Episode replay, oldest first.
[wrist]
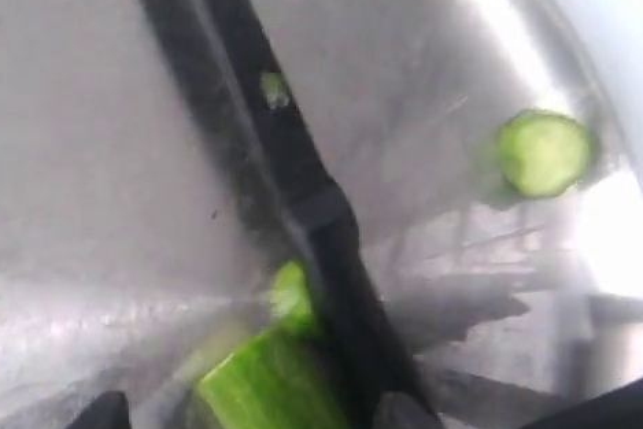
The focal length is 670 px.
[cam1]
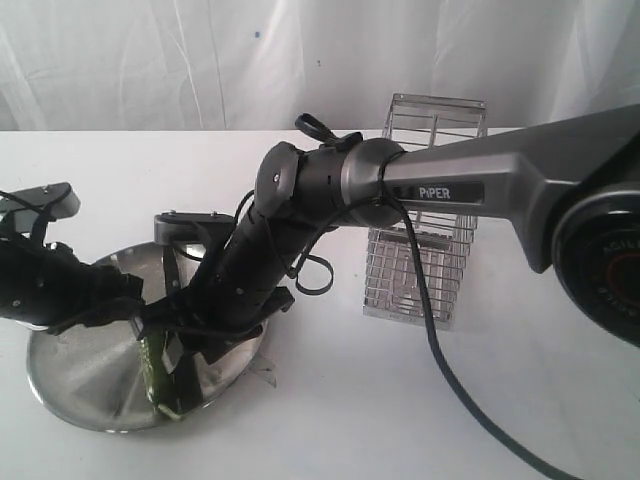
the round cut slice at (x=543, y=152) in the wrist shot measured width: 3.2 cm
